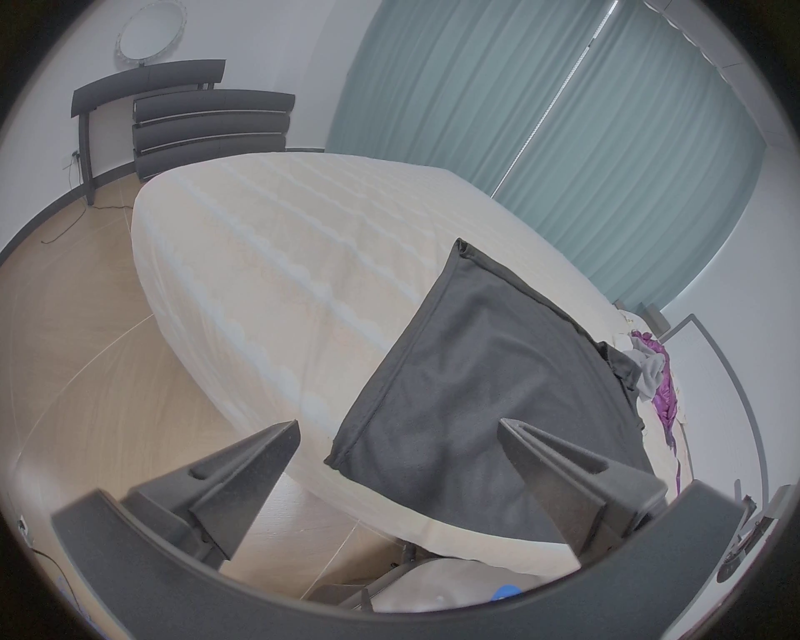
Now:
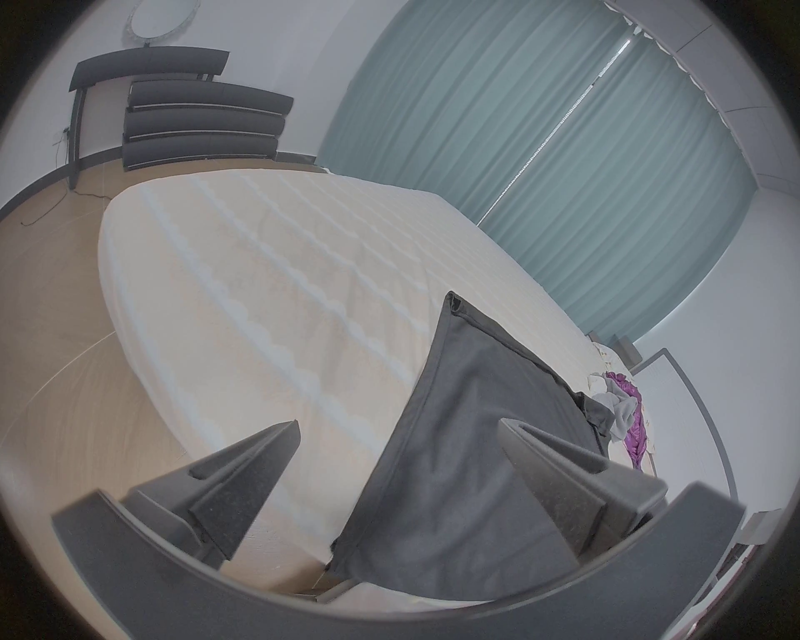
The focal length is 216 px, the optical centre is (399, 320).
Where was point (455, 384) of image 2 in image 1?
[463, 306]
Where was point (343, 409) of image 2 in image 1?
[352, 312]
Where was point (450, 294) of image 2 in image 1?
[458, 240]
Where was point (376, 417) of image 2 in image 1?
[384, 322]
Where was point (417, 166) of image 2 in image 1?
[424, 146]
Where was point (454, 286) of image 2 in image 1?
[463, 236]
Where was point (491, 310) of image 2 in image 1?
[503, 261]
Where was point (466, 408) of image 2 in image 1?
[476, 327]
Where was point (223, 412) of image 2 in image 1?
[244, 310]
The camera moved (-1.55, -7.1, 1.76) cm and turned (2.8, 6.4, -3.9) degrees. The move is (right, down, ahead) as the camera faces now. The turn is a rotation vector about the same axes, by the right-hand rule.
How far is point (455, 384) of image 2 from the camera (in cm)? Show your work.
In image 1: (463, 306)
Lens distortion: small
Without the rotation = (463, 306) rotated by (-2.8, -6.4, 3.9) degrees = (438, 320)
Parallax in y = 320 - 384 = -64 px
Pixels from centre = 320 - 320 = 0 px
Depth = (focal length * move down - pixels from centre * move ahead) / parallax = (216 * (-7.1) - 0 * 1.76) / (-64) = (-1533.6 - 0) / (-64) = -1533.6 / (-64) = 24.0 cm
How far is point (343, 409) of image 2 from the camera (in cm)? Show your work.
In image 1: (352, 312)
Lens distortion: small
Without the rotation = (352, 312) rotated by (-2.8, -6.4, 3.9) degrees = (326, 318)
Parallax in y = 318 - 409 = -91 px
Pixels from centre = 318 - 320 = -2 px
Depth = (focal length * move down - pixels from centre * move ahead) / parallax = (216 * (-7.1) - (-2) * 1.76) / (-91) = (-1533.6 - (-3.52)) / (-91) = -1530.08 / (-91) = 16.8 cm
